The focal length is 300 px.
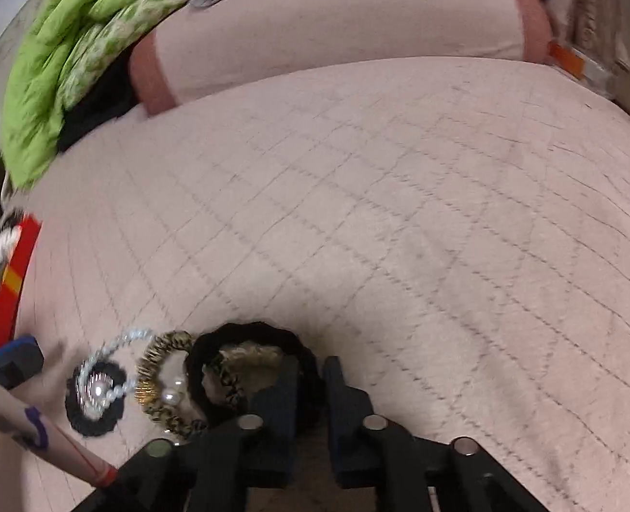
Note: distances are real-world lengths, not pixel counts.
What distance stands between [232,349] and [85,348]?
13.3cm

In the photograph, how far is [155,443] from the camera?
59 mm

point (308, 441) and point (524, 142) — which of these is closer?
point (308, 441)

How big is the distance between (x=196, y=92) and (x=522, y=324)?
21.57 inches

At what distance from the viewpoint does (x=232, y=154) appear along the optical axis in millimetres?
253

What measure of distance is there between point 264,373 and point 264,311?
34 millimetres

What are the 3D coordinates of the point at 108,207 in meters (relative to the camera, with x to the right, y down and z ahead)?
(-0.222, -0.059, 0.263)

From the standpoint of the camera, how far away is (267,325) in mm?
132

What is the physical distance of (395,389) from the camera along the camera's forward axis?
11.4cm

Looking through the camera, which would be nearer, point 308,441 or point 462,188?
point 308,441

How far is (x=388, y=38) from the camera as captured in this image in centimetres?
36.6

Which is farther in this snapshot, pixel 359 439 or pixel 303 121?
pixel 303 121

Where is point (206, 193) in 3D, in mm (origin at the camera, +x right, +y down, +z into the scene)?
(-87, -52, 226)

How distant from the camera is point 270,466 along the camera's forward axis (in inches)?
2.37

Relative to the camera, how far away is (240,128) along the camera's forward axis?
11.22 inches

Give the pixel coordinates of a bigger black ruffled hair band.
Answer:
[259,334]

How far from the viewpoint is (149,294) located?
175 mm

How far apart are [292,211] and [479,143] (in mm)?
160
